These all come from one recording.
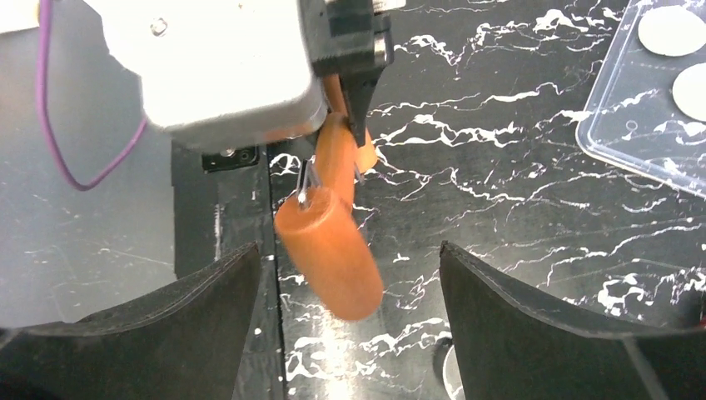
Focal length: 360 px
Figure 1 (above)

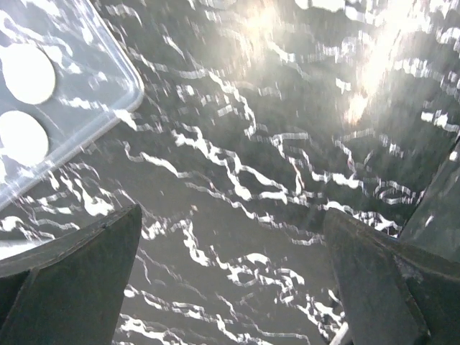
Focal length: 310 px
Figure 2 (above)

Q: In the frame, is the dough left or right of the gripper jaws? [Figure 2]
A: Left
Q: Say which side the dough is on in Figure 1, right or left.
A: Right
